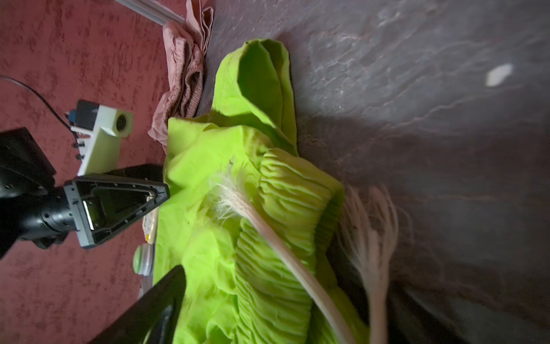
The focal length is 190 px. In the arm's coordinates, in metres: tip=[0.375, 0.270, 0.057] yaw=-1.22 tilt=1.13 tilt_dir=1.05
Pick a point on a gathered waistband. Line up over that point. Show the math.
Gathered waistband: at (286, 191)
Spot straight below the gripper: (323, 267)
Gap right in the image ≈ 0.018 m (as if seen from straight overhead; perspective puts the point's pixel left of the landing spot)
Gap up in the image ≈ 0.037 m
Image right, in the arm's axes = (cos(yaw), sin(yaw)) = (cos(-1.22), sin(-1.22)) = (0.344, -0.939)
Image up, in the arm's axes = (-sin(yaw), cos(yaw)) = (0.939, 0.344)
Move = gap right × image right + gap up × image up = 0.018 × (0.344, -0.939) + 0.037 × (0.939, 0.344) = (0.041, -0.004) m
Goal = tip + move = (0.375, 0.270) + (0.041, -0.004) = (0.416, 0.266) m
Length of the move = √(0.041² + (-0.004)²) = 0.041 m
Lined up already (within 0.02 m)? 0.041 ≥ 0.02, so no
